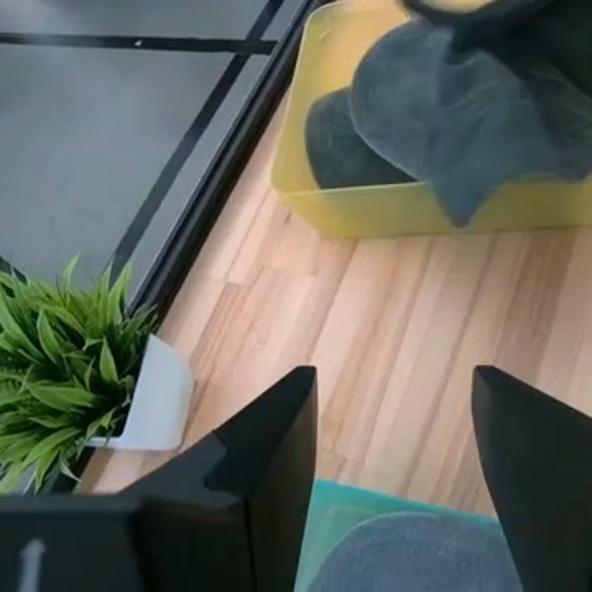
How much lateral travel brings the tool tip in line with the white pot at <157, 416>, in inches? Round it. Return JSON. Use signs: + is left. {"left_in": 5}
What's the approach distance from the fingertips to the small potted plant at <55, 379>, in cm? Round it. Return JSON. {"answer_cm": 15}
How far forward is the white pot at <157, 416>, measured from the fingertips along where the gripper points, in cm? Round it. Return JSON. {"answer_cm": 19}
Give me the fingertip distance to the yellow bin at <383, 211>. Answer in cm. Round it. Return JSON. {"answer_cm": 27}
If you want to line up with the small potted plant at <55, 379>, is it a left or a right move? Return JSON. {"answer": "left"}
